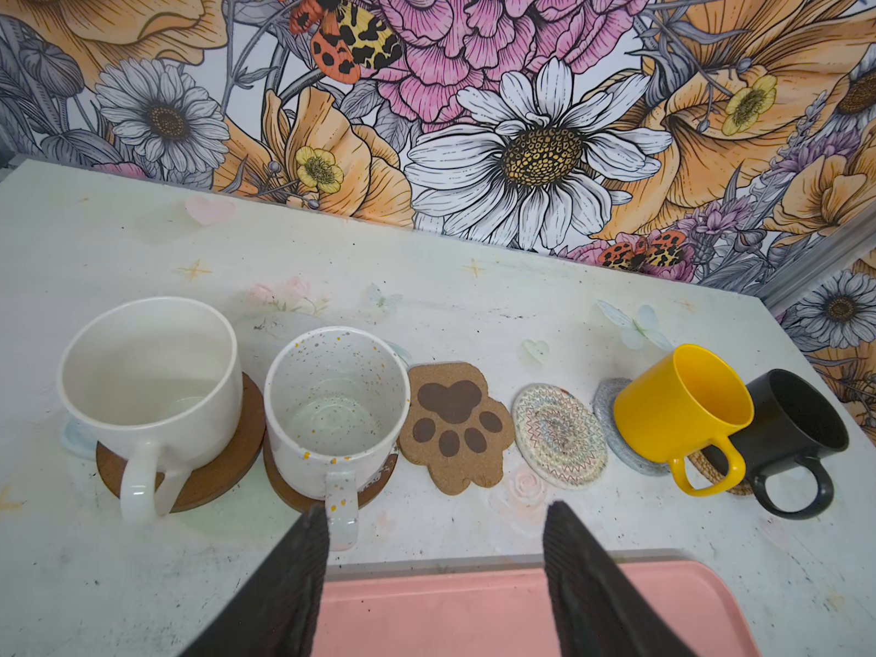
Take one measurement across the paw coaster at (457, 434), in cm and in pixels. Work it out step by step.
True size ≈ 12.6 cm
Edges: (447, 494), (468, 363)
Size in pixels = sqrt((468 - 447)^2 + (494 - 363)^2) = 133 px
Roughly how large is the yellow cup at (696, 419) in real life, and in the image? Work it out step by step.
True size ≈ 11.0 cm
Edges: (655, 461), (739, 377)
Size in pixels = sqrt((739 - 655)^2 + (461 - 377)^2) = 119 px
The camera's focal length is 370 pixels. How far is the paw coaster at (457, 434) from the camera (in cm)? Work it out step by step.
Distance from the camera = focal length * true size / size in pixels = 370 * 12.6 / 133 = 35.1 cm
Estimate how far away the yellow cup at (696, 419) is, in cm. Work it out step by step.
Distance from the camera = focal length * true size / size in pixels = 370 * 11.0 / 119 = 34.2 cm
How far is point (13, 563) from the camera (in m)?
0.22
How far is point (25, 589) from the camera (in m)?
0.22
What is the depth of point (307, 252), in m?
0.44
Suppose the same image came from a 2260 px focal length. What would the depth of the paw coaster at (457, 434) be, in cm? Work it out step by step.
Distance from the camera = focal length * true size / size in pixels = 2260 * 12.6 / 133 = 214.1 cm
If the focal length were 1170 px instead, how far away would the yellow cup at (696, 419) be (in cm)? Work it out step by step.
Distance from the camera = focal length * true size / size in pixels = 1170 * 11.0 / 119 = 108.2 cm
